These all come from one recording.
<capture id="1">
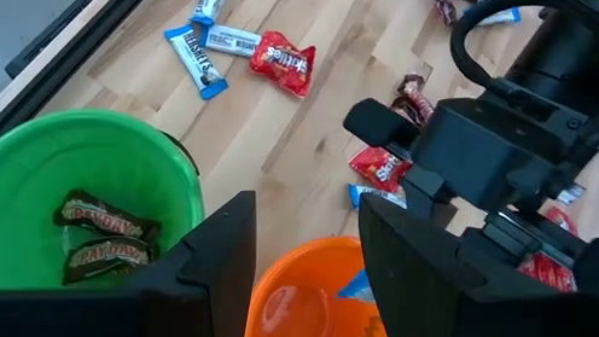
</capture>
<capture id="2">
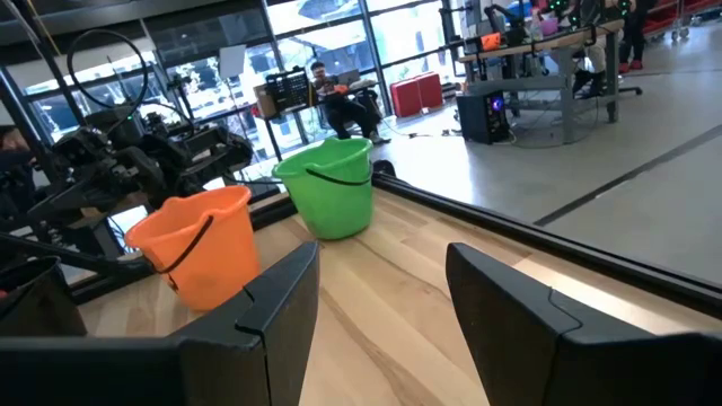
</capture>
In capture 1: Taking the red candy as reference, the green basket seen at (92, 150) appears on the left side in the photo.
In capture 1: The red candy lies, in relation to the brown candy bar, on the right side of it in the image.
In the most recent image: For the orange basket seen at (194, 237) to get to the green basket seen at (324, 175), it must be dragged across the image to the right.
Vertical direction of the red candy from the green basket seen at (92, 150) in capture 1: up
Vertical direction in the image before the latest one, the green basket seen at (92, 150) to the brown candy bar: down.
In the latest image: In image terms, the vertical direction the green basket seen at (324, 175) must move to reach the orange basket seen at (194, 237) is down.
